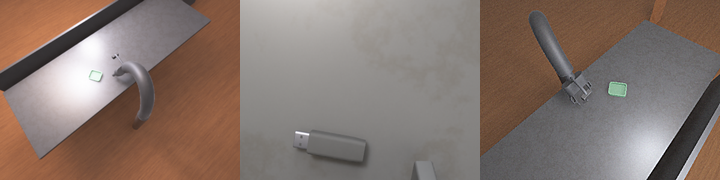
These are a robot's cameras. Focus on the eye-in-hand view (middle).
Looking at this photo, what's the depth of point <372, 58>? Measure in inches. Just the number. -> 5.4
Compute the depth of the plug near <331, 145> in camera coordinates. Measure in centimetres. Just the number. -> 13.3
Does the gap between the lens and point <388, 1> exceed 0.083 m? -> yes
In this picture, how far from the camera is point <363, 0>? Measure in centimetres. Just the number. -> 13.4
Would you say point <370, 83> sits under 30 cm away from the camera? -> yes
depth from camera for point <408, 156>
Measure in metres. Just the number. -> 0.141
